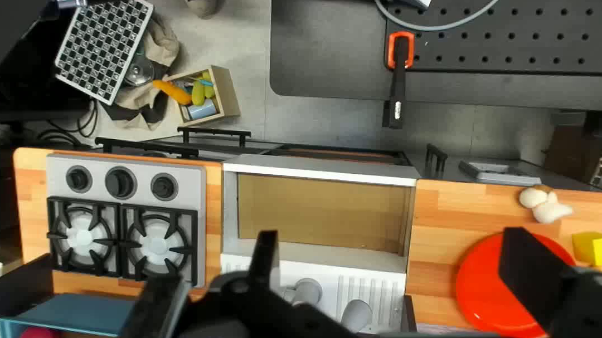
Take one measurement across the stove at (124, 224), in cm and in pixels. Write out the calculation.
Actual span ≈ 21.7 cm
Opposite edges: (120, 277), (130, 160)
Span in the image = sqrt((130 - 120)^2 + (277 - 160)^2) = 117 px
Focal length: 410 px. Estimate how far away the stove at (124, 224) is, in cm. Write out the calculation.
Depth = focal length * actual span / span in the image = 410 * 21.7 / 117 = 76.0 cm
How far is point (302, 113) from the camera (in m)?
1.235
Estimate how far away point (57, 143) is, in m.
1.405
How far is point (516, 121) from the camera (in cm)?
115.0
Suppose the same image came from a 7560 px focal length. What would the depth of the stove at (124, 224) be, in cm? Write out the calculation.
Depth = focal length * actual span / span in the image = 7560 * 21.7 / 117 = 1402.2 cm
